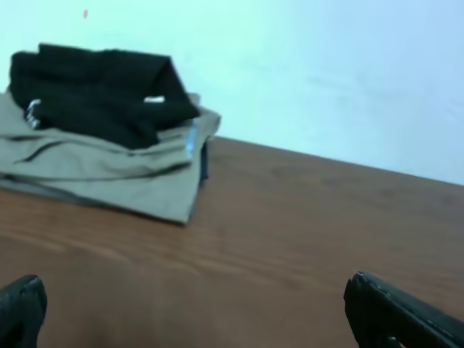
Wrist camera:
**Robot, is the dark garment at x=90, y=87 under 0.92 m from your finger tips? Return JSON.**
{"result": true}

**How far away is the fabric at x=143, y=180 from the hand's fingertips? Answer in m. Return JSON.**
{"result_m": 0.27}

